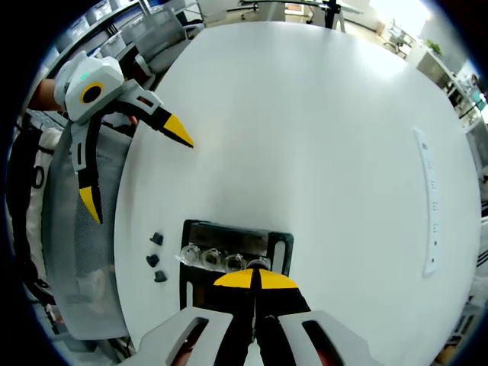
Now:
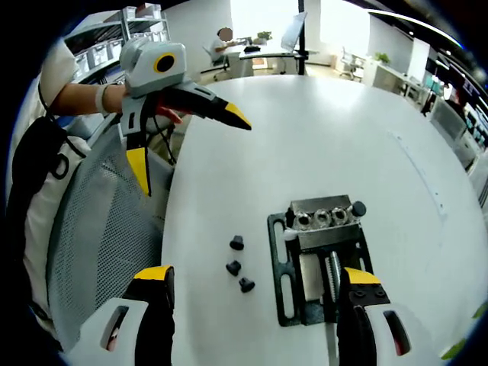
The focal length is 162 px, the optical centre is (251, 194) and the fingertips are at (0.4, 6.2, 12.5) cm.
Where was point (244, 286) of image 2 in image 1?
[157, 279]
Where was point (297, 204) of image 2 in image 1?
[197, 231]
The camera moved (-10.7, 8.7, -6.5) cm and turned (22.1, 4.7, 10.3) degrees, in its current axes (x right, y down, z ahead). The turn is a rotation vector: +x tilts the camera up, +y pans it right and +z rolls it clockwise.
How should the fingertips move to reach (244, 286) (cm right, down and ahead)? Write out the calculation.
In image 1: (157, 279)
Lens distortion: too large to triangulate
Depth by eye ~ 16.8 cm
Right of the camera ~ -0.9 cm
Down from the camera ~ 10.7 cm
From the fingertips = (right, down, depth) - fingertips = (-0.9, 10.7, 16.8) - (0.4, 6.2, 12.5) = (-1.3, 4.5, 4.3) cm
Between the fingers? no
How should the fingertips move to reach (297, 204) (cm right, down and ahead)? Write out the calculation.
In image 1: (197, 231)
Lens distortion: small
With the camera's turn undone = (197, 231) rotated by (-22.1, -4.7, -10.3) degrees = (185, 324)
Shift in y = 324 - 204 = 120 px
Pixels from centre = 324 - 194 = 130 px
Depth = (focal length * move down - pixels from centre * move ahead) / shift = (162 * 8.7 - 130 * (-6.5)) / 120 = (1409.4 - (-845)) / 120 = 2254.4 / 120 = 18.8 cm
Right of the camera ~ 5.5 cm
Down from the camera ~ 1.2 cm
From the fingertips = (right, down, depth) - fingertips = (5.5, 1.2, 18.8) - (0.4, 6.2, 12.5) = (5.1, -5.0, 6.3) cm
Between the fingers? no
